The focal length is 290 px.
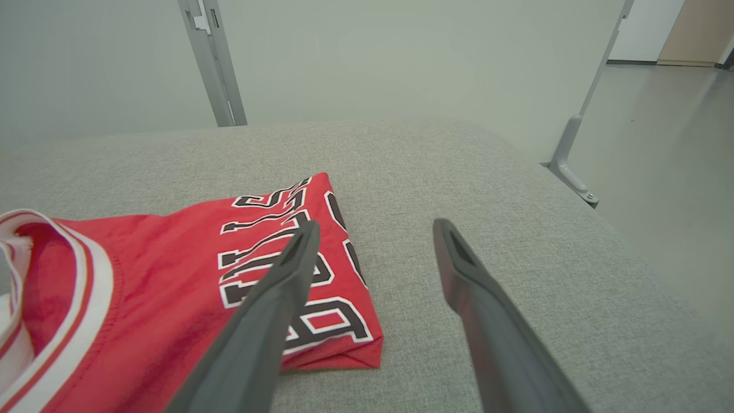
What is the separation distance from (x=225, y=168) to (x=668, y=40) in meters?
4.661

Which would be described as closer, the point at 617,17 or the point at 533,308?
the point at 533,308

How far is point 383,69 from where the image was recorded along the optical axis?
67.5cm

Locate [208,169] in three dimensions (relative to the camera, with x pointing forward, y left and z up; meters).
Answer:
(0.308, 0.173, 0.040)

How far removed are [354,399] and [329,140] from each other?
0.977ft

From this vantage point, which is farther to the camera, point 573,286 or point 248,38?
point 248,38

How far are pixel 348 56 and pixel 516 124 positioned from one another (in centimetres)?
54.5

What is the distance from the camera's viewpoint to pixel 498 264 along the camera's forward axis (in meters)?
0.225

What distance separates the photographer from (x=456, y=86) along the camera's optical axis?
738 mm

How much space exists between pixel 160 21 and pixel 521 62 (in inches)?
32.76

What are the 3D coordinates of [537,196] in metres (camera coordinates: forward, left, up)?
(0.302, -0.182, 0.011)

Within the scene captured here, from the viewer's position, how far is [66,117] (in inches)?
23.47

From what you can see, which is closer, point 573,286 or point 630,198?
point 573,286

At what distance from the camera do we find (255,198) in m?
0.244

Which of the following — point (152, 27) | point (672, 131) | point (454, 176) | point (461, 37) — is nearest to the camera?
point (454, 176)

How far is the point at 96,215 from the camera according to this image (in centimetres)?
24.7

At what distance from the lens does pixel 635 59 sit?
298.6cm

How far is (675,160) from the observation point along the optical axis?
158.6 cm

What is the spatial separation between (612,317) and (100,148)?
56.4cm

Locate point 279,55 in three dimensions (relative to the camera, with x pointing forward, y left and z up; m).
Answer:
(0.615, 0.191, 0.332)

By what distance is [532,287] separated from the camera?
0.693 feet

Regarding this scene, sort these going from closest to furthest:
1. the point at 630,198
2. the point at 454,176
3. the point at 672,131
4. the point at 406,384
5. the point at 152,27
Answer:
1. the point at 406,384
2. the point at 454,176
3. the point at 152,27
4. the point at 630,198
5. the point at 672,131

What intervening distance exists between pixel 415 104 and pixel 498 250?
1.943 ft
